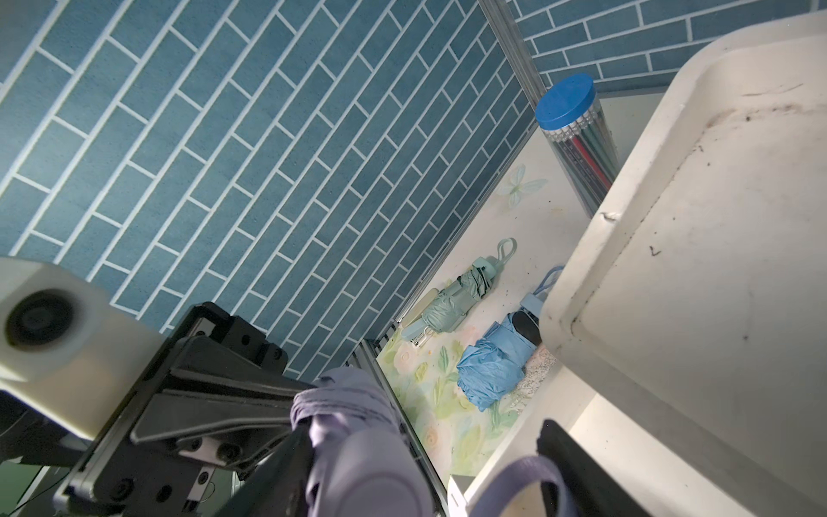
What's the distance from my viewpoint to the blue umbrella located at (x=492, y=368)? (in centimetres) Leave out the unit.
42.5

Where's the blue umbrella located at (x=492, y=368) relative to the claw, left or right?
right

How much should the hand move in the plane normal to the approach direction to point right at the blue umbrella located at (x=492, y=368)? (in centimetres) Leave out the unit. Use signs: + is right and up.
[10.8, -22.4]

